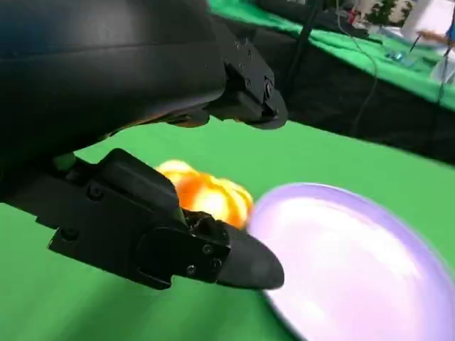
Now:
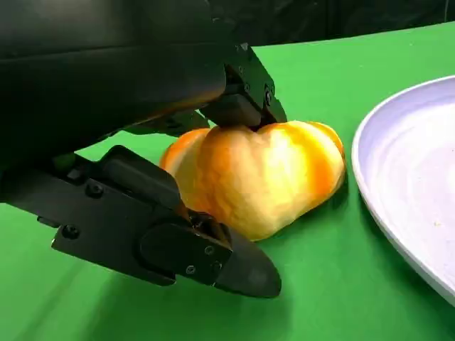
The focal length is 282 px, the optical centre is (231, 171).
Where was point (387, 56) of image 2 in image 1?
[300, 146]
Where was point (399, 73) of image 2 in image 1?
[301, 163]
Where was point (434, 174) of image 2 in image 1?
[286, 235]
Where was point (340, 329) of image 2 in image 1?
[213, 298]
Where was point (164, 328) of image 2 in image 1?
[122, 279]
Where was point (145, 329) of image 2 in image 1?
[110, 277]
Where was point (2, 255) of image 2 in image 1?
[0, 206]
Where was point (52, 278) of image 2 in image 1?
[45, 233]
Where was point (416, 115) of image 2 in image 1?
[293, 199]
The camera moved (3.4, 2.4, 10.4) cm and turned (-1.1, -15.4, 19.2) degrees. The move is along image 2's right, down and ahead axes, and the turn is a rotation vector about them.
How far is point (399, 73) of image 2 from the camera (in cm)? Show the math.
Same point in image 1: (301, 163)
Lens distortion: small
Corrected for the turn = (301, 163) rotated by (1.1, 15.4, -19.2) degrees = (380, 118)
Shift in y = 118 - 73 = 45 px
Pixels from centre = 118 - 171 = -53 px
Depth = (focal length × move down - pixels from centre × move ahead) / shift = (282 × 2.4 - (-53) × 10.4) / 45 = (676.8 - (-551.2)) / 45 = 1228 / 45 = 27.3 cm
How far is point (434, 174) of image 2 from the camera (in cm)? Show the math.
Same point in image 1: (286, 235)
Lens distortion: small
Corrected for the turn = (286, 235) rotated by (1.1, 15.4, -19.2) degrees = (389, 199)
Shift in x = 389 - 434 = -45 px
Pixels from centre = 389 - 231 = 158 px
Depth = (focal length × move right - pixels from centre × move ahead) / shift = (282 × 3.4 - 158 × 10.4) / (-45) = (958.8 - 1643.2) / (-45) = -684.4 / (-45) = 15.2 cm
